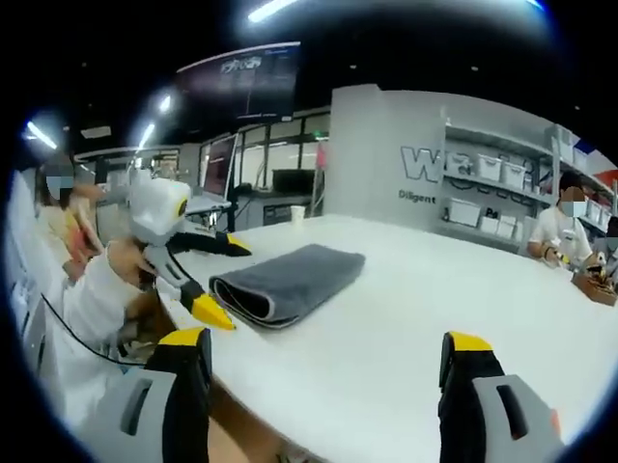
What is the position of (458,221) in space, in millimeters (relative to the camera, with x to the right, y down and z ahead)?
(1643, -221, 1993)

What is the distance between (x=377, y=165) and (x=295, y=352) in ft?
9.486

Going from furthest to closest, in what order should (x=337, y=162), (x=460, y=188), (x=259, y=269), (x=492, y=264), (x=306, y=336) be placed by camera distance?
(x=337, y=162) > (x=460, y=188) > (x=492, y=264) > (x=259, y=269) > (x=306, y=336)

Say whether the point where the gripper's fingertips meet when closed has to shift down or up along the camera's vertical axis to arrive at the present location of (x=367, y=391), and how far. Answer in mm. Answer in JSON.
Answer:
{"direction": "down", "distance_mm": 119}

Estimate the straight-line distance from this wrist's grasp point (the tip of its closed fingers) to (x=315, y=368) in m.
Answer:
0.140

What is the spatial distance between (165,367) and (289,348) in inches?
8.45

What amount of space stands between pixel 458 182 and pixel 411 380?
2.776 meters

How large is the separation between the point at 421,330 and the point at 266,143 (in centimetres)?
475.2

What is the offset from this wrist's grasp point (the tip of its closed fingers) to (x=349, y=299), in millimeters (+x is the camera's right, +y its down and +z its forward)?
(49, 62, 260)

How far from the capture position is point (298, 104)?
3.385 m

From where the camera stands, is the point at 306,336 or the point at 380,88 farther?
the point at 380,88

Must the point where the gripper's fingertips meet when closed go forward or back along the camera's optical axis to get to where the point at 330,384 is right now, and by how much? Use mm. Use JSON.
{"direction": "forward", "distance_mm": 68}

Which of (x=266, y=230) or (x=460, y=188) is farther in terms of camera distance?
(x=460, y=188)

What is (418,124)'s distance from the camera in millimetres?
2268

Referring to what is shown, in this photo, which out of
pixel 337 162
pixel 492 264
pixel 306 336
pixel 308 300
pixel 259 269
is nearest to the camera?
pixel 306 336

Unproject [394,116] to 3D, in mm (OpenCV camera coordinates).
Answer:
(1092, -1782, 2397)

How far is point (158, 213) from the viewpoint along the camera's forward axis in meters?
0.168

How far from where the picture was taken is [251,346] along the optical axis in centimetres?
24.4

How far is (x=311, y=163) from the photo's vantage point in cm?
372.2

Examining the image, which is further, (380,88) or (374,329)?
(380,88)

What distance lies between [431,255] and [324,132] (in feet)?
11.288

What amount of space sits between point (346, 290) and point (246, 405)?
1.008ft

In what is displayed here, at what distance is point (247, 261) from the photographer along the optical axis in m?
0.521

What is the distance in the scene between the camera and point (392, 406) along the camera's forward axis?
0.158m

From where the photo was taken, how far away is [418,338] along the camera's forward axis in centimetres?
27.2

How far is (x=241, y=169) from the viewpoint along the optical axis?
4.752m

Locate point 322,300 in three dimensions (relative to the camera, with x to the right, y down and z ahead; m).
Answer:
(0.007, 0.111, 0.366)
